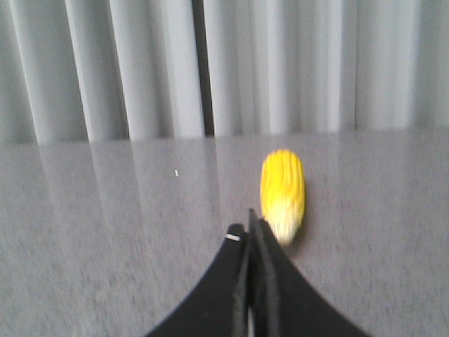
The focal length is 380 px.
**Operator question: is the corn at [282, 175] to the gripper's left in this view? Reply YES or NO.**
NO.

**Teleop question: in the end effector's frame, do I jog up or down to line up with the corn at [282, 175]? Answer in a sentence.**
In the gripper's frame, pointing straight at the corn at [282, 175] requires the gripper to move down.

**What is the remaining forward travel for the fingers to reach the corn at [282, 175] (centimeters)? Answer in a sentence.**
Along the tool axis, the corn at [282, 175] sits beyond the tool tip by 28.6 centimeters.

